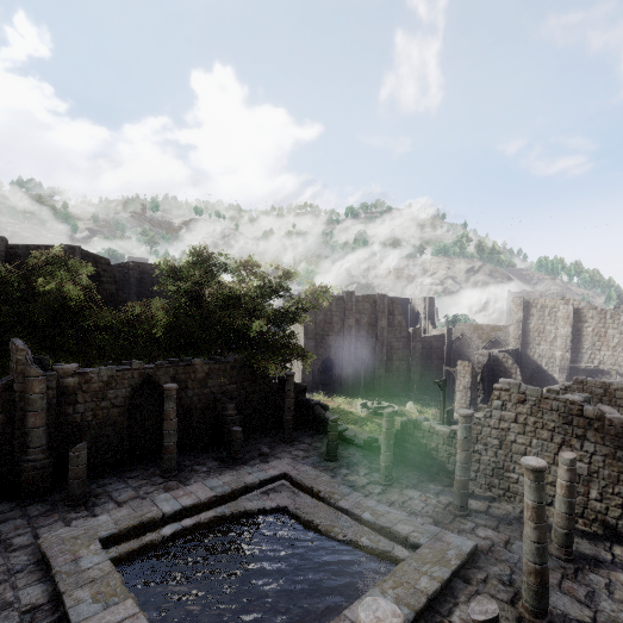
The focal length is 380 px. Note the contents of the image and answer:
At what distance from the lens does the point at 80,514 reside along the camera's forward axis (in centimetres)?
1412

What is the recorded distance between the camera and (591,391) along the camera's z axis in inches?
917

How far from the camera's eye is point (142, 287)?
39630 mm

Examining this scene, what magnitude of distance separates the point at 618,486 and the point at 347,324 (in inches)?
1306

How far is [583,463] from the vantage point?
13790 millimetres

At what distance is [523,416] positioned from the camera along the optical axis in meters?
15.3

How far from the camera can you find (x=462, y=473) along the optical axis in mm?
14401

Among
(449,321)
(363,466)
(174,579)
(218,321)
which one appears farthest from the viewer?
(449,321)

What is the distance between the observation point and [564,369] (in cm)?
4058

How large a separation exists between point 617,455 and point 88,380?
69.2 ft

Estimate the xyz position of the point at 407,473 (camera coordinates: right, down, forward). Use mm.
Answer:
(4679, 7828, 18189)

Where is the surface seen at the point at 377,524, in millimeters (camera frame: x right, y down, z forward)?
(2358, 7598, 13496)

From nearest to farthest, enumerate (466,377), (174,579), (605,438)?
(174,579) → (605,438) → (466,377)

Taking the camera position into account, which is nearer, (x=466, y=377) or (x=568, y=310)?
(x=466, y=377)

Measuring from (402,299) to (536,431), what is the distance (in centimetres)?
4387

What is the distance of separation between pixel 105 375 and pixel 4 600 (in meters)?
8.81

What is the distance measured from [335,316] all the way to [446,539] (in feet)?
110

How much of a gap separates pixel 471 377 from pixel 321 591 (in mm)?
26121

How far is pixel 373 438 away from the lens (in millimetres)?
21316

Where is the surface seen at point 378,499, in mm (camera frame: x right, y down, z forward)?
(2802, 7835, 15747)

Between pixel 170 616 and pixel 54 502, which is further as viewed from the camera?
pixel 54 502

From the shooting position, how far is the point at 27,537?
41.9ft

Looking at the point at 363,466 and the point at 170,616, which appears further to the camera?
the point at 363,466
